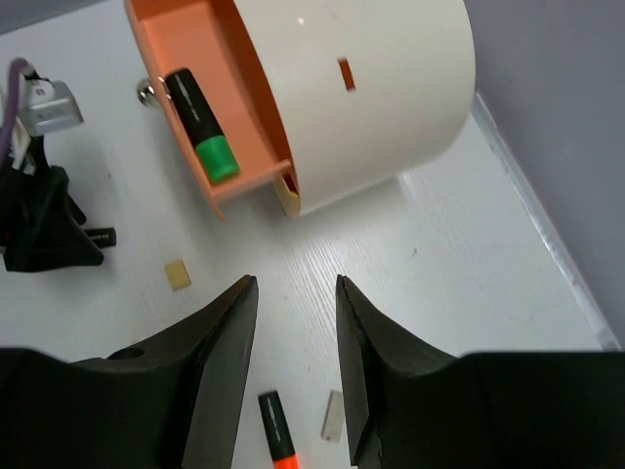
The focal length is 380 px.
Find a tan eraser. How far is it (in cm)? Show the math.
Pixel: (177, 271)
Opposite edges: (172, 262), (182, 287)
Size in pixels = √((182 − 172)² + (287 − 262)²) = 27 px
Actual size ≈ 3.3 cm
Depth = focal length × actual size ÷ size in pixels = 380 × 3.3 ÷ 27 = 46.4 cm
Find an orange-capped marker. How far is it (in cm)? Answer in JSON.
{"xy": [274, 420], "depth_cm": 43.9}
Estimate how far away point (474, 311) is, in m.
0.490
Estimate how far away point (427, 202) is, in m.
0.513
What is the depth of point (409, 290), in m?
0.490
